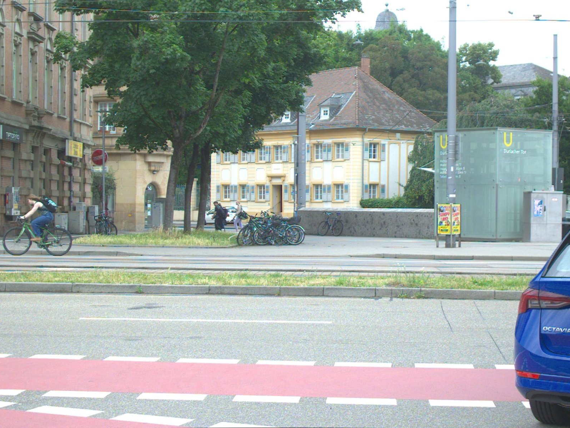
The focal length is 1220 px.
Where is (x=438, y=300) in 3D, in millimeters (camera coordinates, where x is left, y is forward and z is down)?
(-2096, 16659, 1167)

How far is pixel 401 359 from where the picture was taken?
11.3 meters

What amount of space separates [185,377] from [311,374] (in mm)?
1060

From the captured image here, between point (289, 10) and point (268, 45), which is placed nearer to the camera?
point (268, 45)

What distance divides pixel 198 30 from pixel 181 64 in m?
2.04

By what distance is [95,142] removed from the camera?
57.4 m

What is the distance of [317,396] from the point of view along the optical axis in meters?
9.19

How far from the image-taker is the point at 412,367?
10.8 metres

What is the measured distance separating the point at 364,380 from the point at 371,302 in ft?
20.4

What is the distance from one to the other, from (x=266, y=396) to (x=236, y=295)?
796cm

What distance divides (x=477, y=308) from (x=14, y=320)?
19.0 feet

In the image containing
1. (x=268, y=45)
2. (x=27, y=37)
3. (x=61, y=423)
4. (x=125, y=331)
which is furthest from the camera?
(x=27, y=37)

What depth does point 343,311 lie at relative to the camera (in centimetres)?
1523

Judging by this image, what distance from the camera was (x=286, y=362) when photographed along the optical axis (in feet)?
36.0

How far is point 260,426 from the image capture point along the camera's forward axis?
812cm

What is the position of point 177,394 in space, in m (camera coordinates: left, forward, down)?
(0.81, 9.18, 1.35)

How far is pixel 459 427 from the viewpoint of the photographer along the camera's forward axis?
8.09 meters

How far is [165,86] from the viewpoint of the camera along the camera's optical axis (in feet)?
124

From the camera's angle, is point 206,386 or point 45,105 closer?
point 206,386

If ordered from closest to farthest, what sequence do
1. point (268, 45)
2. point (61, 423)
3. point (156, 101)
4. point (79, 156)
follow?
point (61, 423), point (268, 45), point (156, 101), point (79, 156)

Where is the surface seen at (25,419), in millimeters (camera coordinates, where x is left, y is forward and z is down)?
(1745, 8199, 1370)

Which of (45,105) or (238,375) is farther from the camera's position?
(45,105)

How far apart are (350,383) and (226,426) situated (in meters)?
1.97
